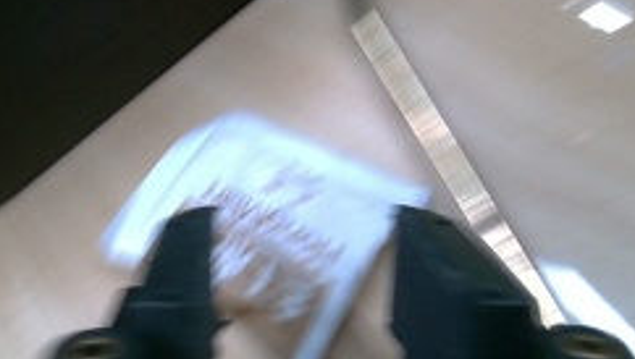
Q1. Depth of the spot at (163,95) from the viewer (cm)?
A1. 16.2

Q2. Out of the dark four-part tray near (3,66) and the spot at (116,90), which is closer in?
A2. dark four-part tray near (3,66)

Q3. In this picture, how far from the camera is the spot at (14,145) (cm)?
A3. 14.1

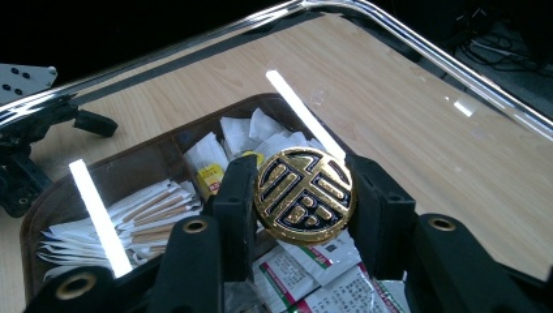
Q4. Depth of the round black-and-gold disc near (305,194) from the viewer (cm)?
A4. 8.8

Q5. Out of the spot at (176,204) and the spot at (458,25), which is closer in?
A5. spot at (176,204)

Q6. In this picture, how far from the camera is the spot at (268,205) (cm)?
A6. 8.7

